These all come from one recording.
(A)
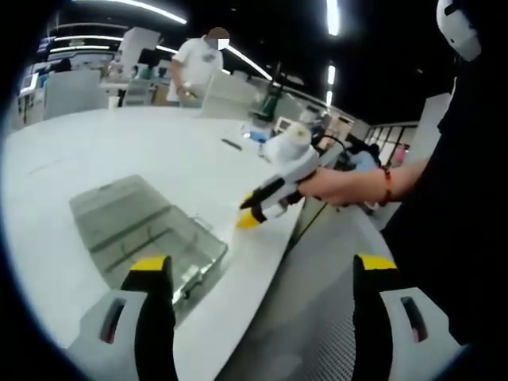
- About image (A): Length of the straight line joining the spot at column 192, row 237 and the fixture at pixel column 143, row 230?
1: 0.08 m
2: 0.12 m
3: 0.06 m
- 1
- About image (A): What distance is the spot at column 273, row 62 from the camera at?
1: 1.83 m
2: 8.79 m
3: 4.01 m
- 3
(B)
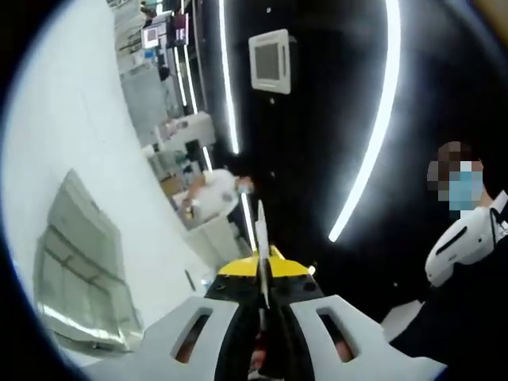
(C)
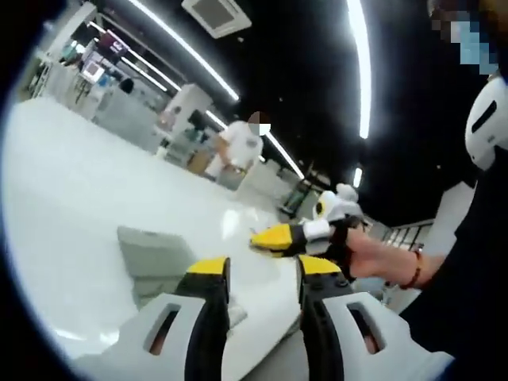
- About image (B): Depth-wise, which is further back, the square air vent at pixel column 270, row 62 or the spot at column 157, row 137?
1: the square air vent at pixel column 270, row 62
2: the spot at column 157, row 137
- 2
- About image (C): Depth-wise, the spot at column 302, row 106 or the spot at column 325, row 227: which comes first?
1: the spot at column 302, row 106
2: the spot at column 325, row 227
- 2
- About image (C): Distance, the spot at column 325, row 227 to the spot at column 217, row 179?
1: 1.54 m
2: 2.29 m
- 1
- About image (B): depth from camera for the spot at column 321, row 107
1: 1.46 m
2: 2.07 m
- 2
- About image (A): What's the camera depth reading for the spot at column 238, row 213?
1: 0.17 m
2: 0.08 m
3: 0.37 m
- 3
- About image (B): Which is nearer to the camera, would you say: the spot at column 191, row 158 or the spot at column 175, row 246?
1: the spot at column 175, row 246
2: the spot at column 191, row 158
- 1
